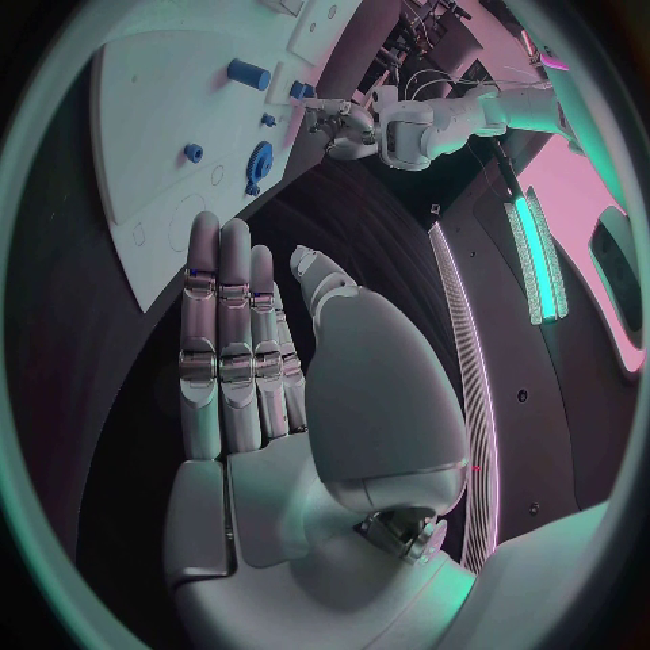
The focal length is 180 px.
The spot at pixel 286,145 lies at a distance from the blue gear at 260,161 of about five inches.
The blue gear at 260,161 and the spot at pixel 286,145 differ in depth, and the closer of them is the blue gear at 260,161.
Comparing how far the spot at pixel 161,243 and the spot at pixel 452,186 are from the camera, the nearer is the spot at pixel 161,243.
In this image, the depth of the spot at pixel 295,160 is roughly seventeen inches.
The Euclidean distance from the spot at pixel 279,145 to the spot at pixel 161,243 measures eleven inches.
